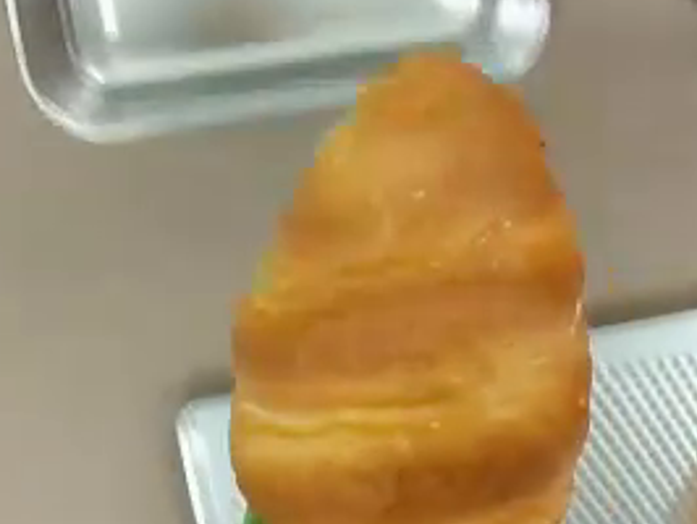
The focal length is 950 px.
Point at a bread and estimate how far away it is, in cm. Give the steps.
Pixel: (412, 355)
Edges: (231, 446), (574, 457)
Size in the image = √((574 − 231)² + (457 − 446)²) = 343 px
Real size ≈ 4.3 cm
Distance from the camera = focal length × real size / size in the image = 950 × 4.3 / 343 = 11.9 cm
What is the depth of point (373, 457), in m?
0.108
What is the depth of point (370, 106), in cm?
11.4
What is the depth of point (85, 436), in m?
0.405
